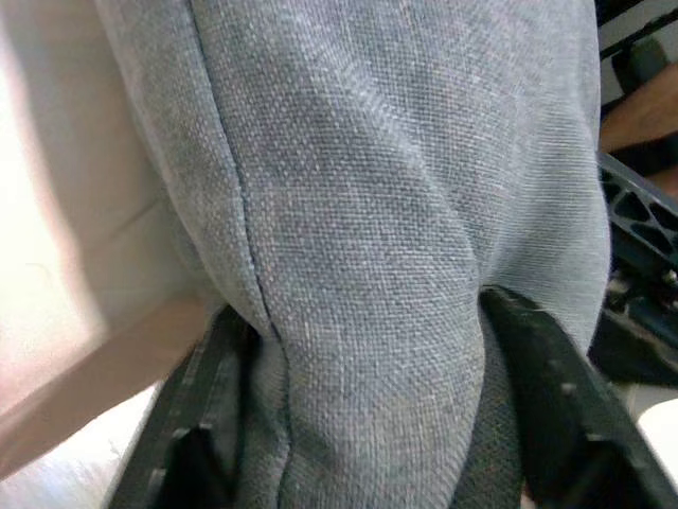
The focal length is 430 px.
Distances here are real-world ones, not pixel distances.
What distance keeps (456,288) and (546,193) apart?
0.051 metres

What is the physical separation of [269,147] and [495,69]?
0.153 ft

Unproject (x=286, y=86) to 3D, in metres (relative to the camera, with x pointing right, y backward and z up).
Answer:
(-0.008, -0.064, 0.024)

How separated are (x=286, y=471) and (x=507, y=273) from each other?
7.3 cm

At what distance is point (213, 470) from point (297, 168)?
0.047 m

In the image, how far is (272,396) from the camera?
0.071 meters

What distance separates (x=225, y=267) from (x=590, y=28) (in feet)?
0.416

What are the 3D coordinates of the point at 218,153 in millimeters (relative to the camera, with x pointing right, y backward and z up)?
(-19, -66, 15)

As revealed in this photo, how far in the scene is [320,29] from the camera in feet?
0.213

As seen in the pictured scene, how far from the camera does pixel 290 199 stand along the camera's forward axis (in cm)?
6.6

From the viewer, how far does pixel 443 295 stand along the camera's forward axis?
0.233ft

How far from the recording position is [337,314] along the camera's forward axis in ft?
0.213

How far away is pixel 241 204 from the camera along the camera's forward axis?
0.215 feet

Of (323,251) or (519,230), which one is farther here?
(519,230)

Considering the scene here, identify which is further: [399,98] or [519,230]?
[519,230]

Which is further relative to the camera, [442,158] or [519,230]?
[519,230]

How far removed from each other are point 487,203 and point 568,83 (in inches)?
2.15

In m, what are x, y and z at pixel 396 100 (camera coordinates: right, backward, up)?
(0.009, -0.071, 0.025)

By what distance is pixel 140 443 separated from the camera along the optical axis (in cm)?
6.2

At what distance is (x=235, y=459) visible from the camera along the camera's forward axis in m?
0.070

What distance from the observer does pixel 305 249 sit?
0.065m
